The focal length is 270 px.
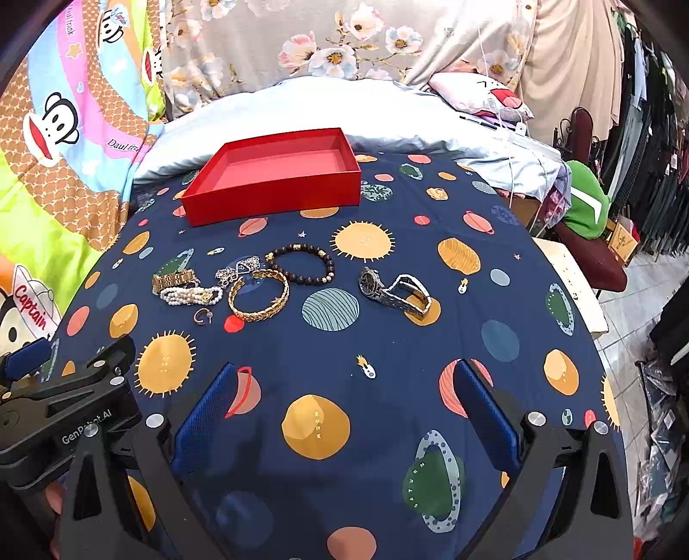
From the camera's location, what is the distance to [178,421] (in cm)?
6.6

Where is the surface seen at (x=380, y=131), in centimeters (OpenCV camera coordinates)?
(7.3, -34.0, 49.6)

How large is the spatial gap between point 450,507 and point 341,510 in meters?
0.07

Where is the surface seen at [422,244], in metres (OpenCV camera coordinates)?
(0.086, -0.051, 0.290)

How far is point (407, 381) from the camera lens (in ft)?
0.61

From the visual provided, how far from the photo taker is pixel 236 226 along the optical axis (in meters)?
0.32

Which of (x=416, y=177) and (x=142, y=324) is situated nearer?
(x=142, y=324)

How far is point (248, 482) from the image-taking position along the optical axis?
0.14m

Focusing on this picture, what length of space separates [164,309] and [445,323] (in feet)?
0.90

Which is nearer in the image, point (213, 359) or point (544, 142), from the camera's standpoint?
point (213, 359)

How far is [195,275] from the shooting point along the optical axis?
26.2 centimetres

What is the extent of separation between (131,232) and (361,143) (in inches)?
18.58

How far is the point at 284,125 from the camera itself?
538mm

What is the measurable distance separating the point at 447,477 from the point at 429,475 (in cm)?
1.3

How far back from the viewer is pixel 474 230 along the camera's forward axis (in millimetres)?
313

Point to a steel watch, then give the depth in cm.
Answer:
(394,292), 24.5 cm

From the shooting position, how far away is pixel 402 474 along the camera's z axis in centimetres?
14.1
